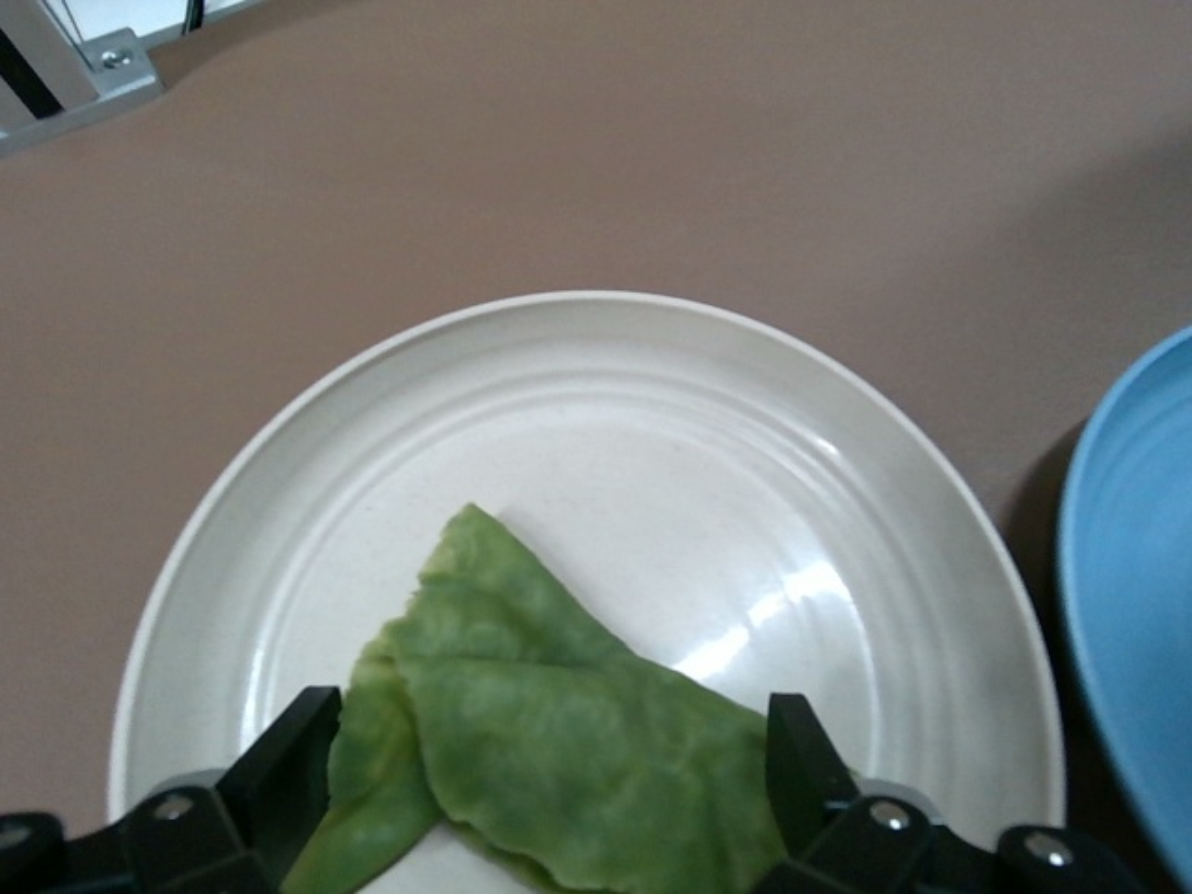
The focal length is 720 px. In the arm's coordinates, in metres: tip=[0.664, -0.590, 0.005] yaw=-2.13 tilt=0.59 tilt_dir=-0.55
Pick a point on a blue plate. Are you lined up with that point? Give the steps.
Blue plate: at (1127, 488)
Spot straight below the gripper: (556, 727)
Error right in the image ≈ 0.146 m
Error up in the image ≈ 0.053 m
Image right, in the arm's axes = (cos(yaw), sin(yaw)) = (cos(-2.13), sin(-2.13)) = (-0.531, -0.848)
Image up, in the arm's axes = (-sin(yaw), cos(yaw)) = (0.848, -0.531)
Move = error right · image right + error up · image up = 0.146 · (-0.531, -0.848) + 0.053 · (0.848, -0.531) = (-0.033, -0.152) m
Target = tip + move = (0.664, -0.590) + (-0.033, -0.152) = (0.631, -0.742) m
Length of the move = √((-0.033)² + (-0.152)²) = 0.156 m
Lined up (within 0.02 m)? 0.156 ≥ 0.02, so no
